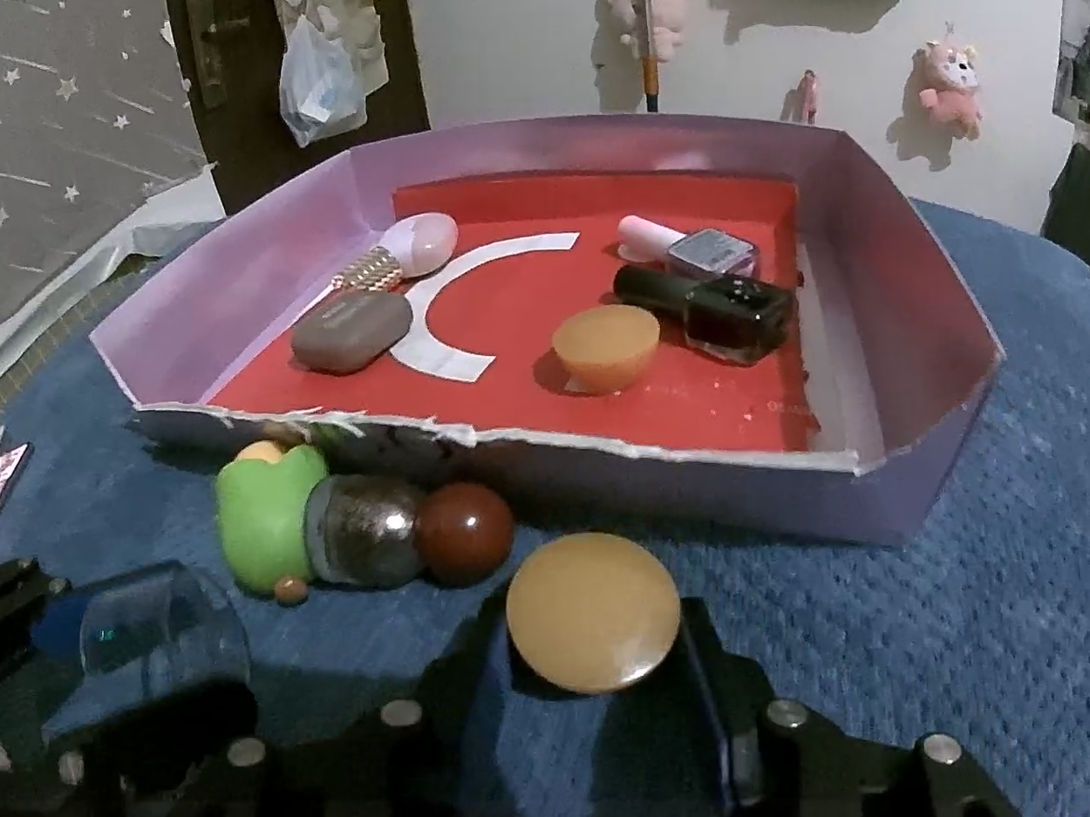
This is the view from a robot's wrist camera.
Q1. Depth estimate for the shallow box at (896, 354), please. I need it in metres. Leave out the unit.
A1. 0.153

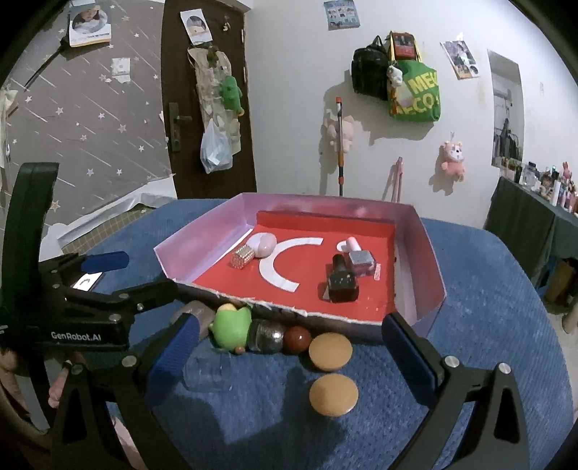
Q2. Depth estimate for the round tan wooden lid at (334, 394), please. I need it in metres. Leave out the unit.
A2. 0.140

